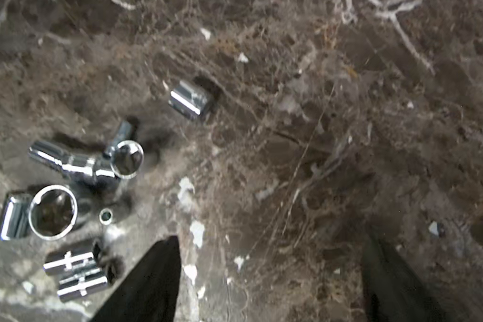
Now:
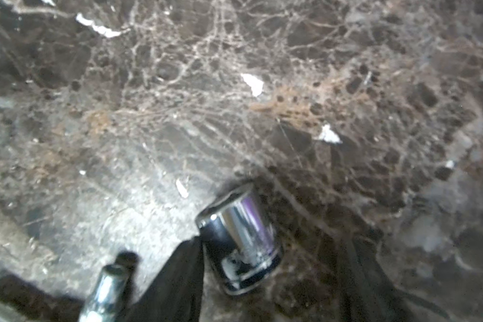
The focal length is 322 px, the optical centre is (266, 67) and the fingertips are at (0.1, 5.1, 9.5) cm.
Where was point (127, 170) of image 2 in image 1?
[135, 76]
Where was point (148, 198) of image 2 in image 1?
[146, 90]
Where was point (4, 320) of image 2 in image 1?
[61, 149]
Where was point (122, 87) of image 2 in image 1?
[135, 34]
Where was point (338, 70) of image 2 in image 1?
[248, 27]
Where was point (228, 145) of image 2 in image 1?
[191, 63]
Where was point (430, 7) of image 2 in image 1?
[292, 0]
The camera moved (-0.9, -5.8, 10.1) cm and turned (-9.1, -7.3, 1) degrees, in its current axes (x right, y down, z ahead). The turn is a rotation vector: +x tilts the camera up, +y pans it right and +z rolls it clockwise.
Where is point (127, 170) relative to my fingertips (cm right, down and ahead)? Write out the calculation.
In image 1: (135, 76)
Lens distortion: small
Corrected for the turn = (135, 76) rotated by (9.1, 7.3, -1) degrees = (180, 27)
Disparity in y = 27 - 170 = -143 px
Pixels from centre = 27 - 67 = -40 px
Depth = (focal length × move down - pixels from centre × move ahead) / disparity = (322 × (-5.8) - (-40) × 10.1) / (-143) = (-1867.6 - (-404)) / (-143) = -1463.6 / (-143) = 10.2 cm
Right of the camera ≈ -4.4 cm
Down from the camera ≈ 3.1 cm
From the fingertips = (right, down, depth) - fingertips = (-4.4, 3.1, 10.2) - (0.1, 5.1, 9.5) = (-4.5, -2.0, 0.7) cm
Would closing now pinch that exact spot? no
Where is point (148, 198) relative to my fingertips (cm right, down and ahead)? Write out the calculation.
In image 1: (146, 90)
Lens distortion: small
Corrected for the turn = (146, 90) rotated by (9.1, 7.3, -1) degrees = (191, 40)
Disparity in y = 40 - 198 = -158 px
Pixels from centre = 40 - 67 = -27 px
Depth = (focal length × move down - pixels from centre × move ahead) / disparity = (322 × (-5.8) - (-27) × 10.1) / (-158) = (-1867.6 - (-272.7)) / (-158) = -1594.9 / (-158) = 10.1 cm
Right of the camera ≈ -3.7 cm
Down from the camera ≈ 3.8 cm
From the fingertips = (right, down, depth) - fingertips = (-3.7, 3.8, 10.1) - (0.1, 5.1, 9.5) = (-3.8, -1.3, 0.6) cm
Would closing now pinch that exact spot? maybe
